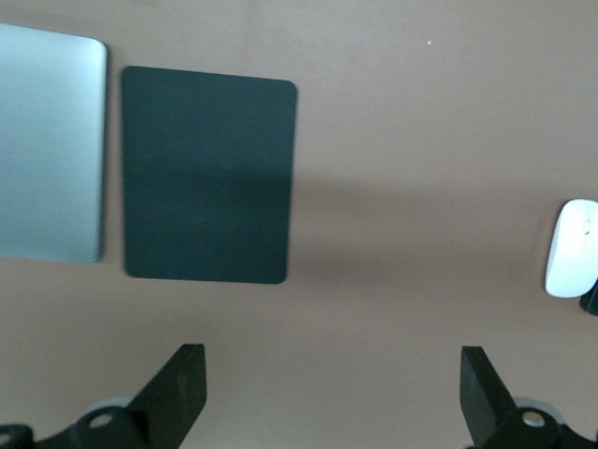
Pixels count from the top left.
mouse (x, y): 578,245
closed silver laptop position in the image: 50,148
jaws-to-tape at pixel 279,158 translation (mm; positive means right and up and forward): No tape visible.
